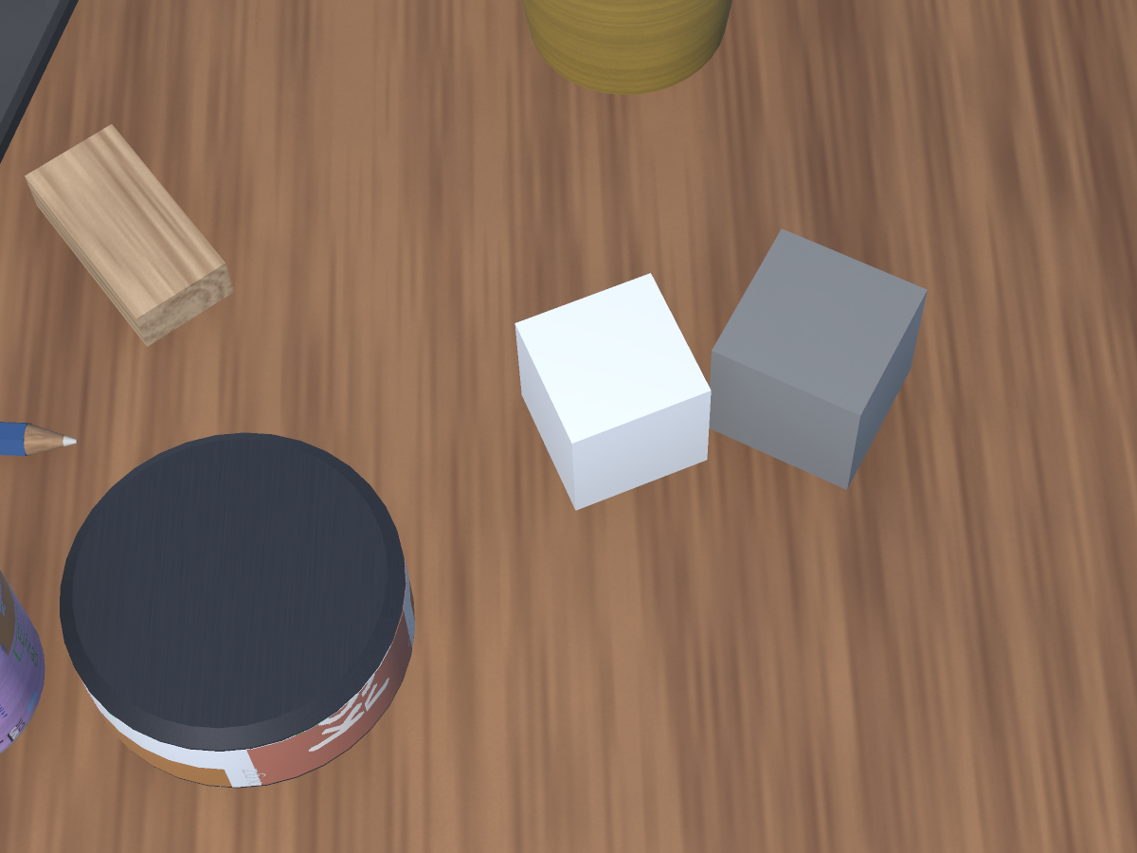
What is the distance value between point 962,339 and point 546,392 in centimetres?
12.3

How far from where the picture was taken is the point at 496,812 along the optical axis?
1.832ft

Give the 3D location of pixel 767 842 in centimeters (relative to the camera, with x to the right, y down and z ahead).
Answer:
(4.8, 10.1, 55.3)

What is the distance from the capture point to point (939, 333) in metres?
0.62

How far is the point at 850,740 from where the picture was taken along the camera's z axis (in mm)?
565

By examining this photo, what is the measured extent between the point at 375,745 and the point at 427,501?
2.71 inches

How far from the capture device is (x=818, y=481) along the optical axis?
59.9 centimetres

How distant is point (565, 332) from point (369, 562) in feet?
0.26

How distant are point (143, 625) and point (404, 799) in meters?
0.08

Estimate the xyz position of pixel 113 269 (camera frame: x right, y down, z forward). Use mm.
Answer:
(-124, -43, 619)

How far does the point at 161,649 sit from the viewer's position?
54.3 cm

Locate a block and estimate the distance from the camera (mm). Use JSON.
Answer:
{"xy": [814, 357], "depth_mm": 569}

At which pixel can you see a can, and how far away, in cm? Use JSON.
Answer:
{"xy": [239, 609], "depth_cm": 54.8}

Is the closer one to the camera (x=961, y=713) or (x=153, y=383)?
(x=961, y=713)

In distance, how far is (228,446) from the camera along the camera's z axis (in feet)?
1.87

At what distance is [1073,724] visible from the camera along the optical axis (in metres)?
0.56

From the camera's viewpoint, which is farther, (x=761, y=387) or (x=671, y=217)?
(x=671, y=217)

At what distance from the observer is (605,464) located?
581mm
